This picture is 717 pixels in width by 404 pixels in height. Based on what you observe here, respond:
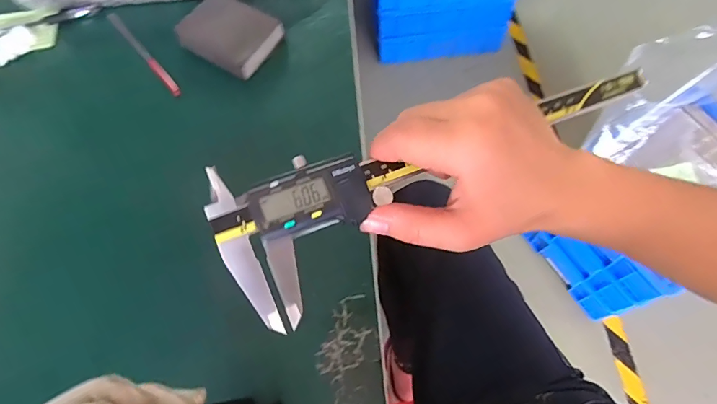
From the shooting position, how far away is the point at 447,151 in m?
0.209

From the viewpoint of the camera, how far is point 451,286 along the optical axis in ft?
1.728

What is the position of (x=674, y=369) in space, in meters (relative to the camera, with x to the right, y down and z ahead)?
(0.597, 0.318, 0.825)

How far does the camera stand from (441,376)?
502 millimetres

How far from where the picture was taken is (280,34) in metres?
0.457

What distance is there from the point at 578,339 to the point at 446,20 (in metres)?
0.878

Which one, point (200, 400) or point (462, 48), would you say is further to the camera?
point (462, 48)

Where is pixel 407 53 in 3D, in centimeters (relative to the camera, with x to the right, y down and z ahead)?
(14.7, -44.4, 129.8)

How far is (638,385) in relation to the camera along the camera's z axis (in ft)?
3.088

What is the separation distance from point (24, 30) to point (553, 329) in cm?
109.0

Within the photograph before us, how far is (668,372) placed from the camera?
2.751 feet

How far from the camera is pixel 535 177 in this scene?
8.86 inches

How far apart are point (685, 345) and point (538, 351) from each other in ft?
1.592

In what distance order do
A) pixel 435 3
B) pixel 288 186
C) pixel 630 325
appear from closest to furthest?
pixel 288 186 < pixel 630 325 < pixel 435 3

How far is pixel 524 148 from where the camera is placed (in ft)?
0.702

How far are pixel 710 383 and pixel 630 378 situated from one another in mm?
192

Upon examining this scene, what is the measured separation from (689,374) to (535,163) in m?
0.846

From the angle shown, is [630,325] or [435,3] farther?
[435,3]

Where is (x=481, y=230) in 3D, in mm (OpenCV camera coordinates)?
(63, 15, 223)

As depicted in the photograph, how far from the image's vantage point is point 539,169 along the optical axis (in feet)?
0.738

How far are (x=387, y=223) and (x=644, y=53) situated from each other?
817mm

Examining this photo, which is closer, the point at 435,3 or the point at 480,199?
the point at 480,199

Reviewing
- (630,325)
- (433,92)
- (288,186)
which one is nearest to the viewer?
(288,186)
